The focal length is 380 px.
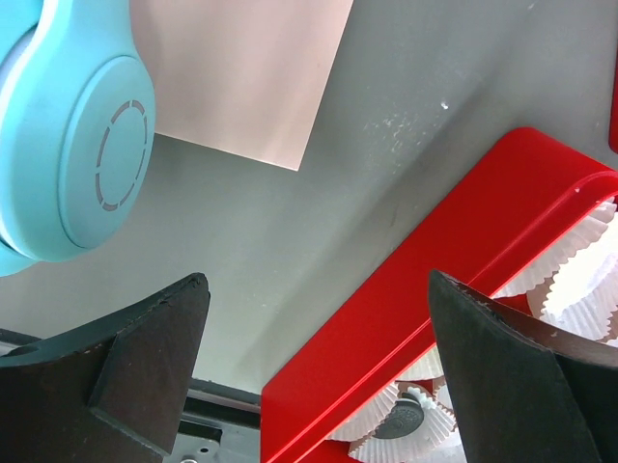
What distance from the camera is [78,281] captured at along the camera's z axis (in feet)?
0.677

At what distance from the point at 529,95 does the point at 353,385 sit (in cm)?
16.1

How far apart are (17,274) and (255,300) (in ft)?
0.421

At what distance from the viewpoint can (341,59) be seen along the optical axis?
0.522 feet

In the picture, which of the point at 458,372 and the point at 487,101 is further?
the point at 487,101

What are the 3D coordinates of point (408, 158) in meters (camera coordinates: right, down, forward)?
(0.047, -0.036, 0.186)

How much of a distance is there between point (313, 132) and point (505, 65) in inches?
3.56

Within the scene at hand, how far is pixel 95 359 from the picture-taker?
0.075 meters

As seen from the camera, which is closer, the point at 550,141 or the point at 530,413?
the point at 530,413

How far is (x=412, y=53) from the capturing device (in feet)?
0.525

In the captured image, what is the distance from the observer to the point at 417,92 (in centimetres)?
16.9

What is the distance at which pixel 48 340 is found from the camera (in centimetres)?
7.9

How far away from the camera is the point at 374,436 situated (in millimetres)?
284

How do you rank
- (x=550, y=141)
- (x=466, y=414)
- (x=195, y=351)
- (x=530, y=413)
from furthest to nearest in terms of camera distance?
1. (x=550, y=141)
2. (x=195, y=351)
3. (x=466, y=414)
4. (x=530, y=413)

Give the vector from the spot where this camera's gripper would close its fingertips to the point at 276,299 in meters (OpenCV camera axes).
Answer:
(-0.023, 0.021, 0.077)

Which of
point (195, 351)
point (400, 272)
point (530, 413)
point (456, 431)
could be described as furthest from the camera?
point (456, 431)

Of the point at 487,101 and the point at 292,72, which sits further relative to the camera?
the point at 487,101

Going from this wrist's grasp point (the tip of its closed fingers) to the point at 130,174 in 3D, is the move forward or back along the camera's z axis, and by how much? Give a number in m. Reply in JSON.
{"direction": "back", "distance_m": 0.027}

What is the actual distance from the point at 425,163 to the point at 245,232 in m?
0.099

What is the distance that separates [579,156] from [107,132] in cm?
16.4

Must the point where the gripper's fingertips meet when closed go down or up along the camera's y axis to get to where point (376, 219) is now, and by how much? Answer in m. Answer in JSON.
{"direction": "up", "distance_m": 0.026}

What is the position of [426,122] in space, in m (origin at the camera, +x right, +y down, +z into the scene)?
(0.053, -0.052, 0.177)

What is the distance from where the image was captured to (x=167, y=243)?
19.9cm

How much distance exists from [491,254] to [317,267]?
0.096 m

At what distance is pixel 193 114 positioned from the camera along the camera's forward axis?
149 mm

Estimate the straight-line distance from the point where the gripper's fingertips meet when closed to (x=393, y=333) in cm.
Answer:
5.5

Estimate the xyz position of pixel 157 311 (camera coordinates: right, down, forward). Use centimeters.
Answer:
(-4.3, 2.2, 10.4)
